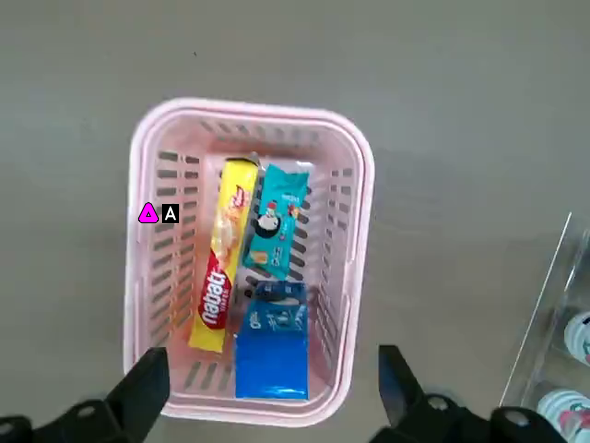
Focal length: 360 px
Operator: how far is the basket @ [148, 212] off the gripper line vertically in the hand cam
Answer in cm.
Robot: 4.6 centimeters up
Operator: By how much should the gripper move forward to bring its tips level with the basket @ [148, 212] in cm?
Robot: around 15.5 centimeters
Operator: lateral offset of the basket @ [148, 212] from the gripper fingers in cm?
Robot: 11.8 centimeters left
